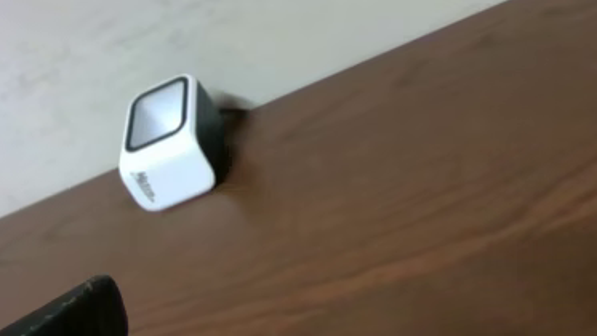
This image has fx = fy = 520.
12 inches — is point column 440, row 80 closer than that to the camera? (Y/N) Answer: N
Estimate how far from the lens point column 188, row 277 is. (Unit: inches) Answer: It's 17.4 inches away.
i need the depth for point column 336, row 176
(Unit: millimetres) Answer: The depth is 444 millimetres.
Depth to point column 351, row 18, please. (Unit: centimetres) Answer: The camera is 57.1 centimetres from point column 351, row 18.
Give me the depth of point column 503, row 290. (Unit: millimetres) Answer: It's roughly 278 millimetres from the lens.
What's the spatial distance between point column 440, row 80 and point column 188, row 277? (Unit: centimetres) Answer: The distance is about 28.2 centimetres.
